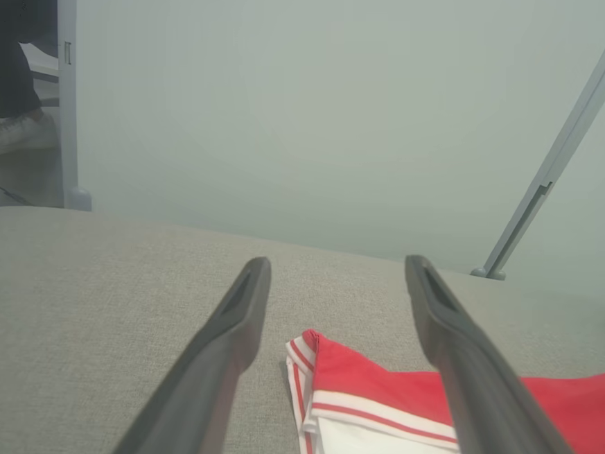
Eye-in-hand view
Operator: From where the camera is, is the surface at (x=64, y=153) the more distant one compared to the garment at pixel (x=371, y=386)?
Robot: Yes
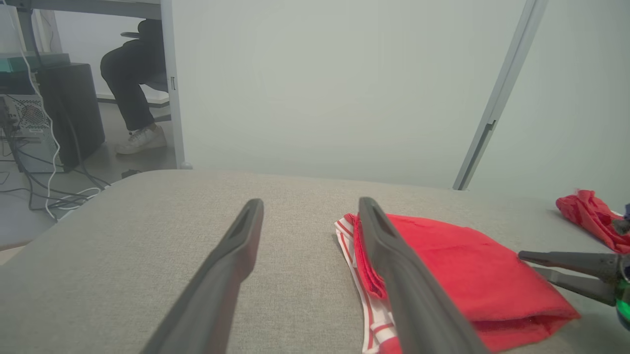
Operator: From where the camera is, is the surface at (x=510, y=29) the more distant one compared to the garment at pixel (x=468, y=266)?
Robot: Yes
